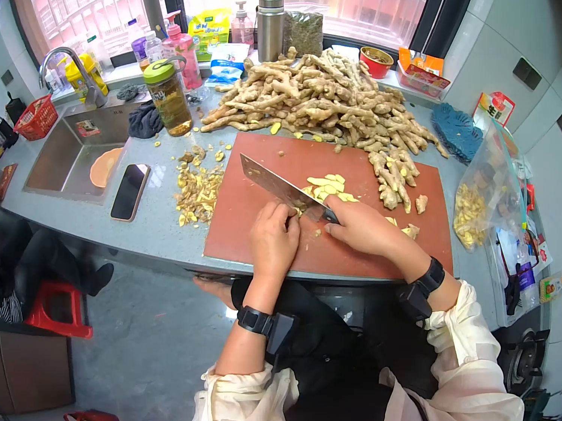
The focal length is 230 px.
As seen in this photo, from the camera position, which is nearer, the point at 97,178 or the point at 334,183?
the point at 334,183

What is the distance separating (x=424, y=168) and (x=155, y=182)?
658 millimetres

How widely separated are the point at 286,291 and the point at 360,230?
0.268 meters

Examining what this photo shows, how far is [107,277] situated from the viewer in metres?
1.076

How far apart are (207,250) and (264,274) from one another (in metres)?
0.131

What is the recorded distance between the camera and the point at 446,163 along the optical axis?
537mm

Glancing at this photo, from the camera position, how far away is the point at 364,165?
0.499 m

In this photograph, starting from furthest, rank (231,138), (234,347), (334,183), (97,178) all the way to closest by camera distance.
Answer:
(97,178) → (231,138) → (334,183) → (234,347)

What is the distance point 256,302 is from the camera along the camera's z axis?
341mm

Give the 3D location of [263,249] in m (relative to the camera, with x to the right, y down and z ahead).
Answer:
(-0.028, 0.062, 0.358)

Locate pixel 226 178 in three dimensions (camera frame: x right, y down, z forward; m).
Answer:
(-0.116, -0.068, 0.475)

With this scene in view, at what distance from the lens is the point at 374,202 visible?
1.508ft

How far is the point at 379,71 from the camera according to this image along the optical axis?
600 mm

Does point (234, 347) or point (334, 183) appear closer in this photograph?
point (234, 347)

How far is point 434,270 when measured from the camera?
10.68 inches

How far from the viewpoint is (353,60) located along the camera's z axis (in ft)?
1.972

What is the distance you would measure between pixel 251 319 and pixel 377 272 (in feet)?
0.830

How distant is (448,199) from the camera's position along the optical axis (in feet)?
1.577

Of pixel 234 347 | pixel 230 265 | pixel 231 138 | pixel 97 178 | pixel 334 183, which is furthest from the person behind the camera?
pixel 97 178

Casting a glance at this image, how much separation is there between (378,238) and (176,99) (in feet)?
1.625

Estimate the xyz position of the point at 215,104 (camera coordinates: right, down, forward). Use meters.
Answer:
(-0.192, -0.312, 0.607)

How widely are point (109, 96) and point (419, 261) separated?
1069 millimetres

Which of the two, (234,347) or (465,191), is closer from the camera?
(234,347)
